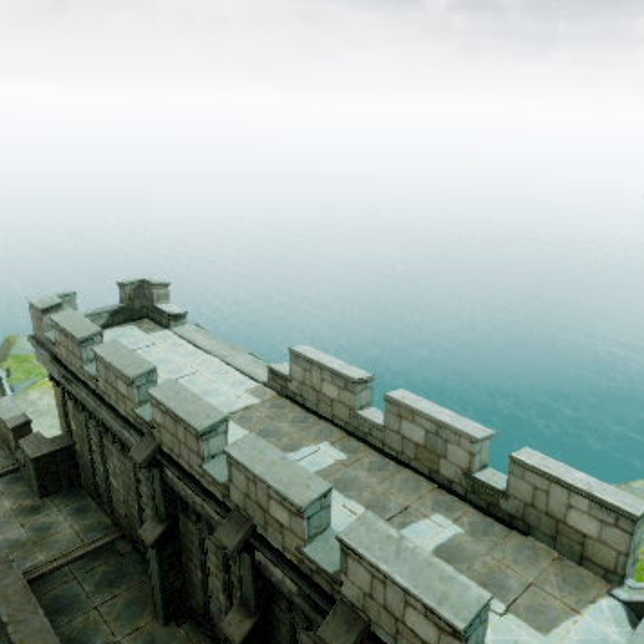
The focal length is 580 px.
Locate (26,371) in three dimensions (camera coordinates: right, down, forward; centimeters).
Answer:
(-2278, 395, 4789)

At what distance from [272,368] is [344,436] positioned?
3.08 meters

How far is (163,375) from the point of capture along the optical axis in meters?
16.3

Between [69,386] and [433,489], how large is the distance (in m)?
11.0

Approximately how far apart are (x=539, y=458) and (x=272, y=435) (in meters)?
6.01

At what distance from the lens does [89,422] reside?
17.3 metres

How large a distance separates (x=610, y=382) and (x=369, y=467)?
73.6 metres

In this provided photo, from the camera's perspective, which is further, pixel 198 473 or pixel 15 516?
pixel 15 516

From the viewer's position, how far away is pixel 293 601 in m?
9.90

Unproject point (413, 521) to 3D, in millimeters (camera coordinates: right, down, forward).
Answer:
(1708, 3663, 10531)

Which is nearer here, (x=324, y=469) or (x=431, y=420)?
(x=431, y=420)

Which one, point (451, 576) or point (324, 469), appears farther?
point (324, 469)

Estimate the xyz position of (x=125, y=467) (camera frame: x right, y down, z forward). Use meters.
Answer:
(-5.02, 3.82, 15.81)

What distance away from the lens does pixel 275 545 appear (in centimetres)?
997

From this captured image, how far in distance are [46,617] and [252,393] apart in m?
6.68

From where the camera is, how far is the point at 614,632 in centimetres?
817

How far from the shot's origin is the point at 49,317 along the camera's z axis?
16936 mm

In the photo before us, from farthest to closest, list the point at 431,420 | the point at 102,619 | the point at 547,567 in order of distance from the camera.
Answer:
the point at 102,619 → the point at 431,420 → the point at 547,567

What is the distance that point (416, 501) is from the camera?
11.0 m

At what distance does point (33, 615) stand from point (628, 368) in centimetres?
7916

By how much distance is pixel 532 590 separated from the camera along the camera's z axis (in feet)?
29.4

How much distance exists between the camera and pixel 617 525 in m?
8.64

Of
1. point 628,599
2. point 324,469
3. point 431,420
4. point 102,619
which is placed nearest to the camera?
point 628,599
